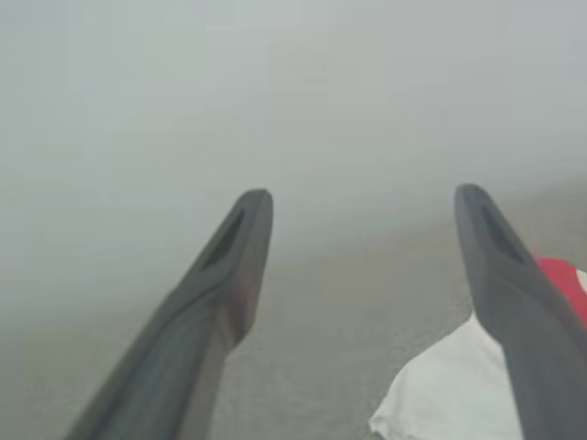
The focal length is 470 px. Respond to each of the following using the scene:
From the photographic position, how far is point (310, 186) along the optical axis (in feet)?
1.932

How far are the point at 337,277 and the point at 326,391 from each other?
117 mm

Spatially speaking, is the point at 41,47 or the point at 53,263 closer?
the point at 41,47

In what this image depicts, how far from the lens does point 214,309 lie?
8.2 centimetres

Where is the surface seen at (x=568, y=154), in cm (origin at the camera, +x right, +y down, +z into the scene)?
(39.7, -9.3, 60.7)

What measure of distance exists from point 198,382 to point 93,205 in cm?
54.4

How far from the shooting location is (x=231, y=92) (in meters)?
0.523

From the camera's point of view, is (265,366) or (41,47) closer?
(265,366)

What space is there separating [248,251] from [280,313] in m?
0.281

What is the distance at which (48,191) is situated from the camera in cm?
56.3

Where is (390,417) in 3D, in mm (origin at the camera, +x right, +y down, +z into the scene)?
(54, 110, 263)

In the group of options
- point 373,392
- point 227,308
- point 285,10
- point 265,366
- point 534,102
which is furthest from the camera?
point 534,102

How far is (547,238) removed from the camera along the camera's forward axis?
37.1 cm

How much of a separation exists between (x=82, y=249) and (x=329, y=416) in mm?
428

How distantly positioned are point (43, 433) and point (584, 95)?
2.193 feet

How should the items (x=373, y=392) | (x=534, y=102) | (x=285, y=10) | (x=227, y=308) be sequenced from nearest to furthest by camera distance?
1. (x=227, y=308)
2. (x=373, y=392)
3. (x=285, y=10)
4. (x=534, y=102)

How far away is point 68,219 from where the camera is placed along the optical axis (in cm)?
58.2

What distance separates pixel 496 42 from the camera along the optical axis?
51.8 cm

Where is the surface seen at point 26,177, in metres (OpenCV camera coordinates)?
(-0.283, -0.049, 0.553)

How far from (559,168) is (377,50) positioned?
0.333 meters

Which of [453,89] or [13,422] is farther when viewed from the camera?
[453,89]

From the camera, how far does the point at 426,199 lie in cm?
61.7

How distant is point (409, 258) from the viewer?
0.392 m
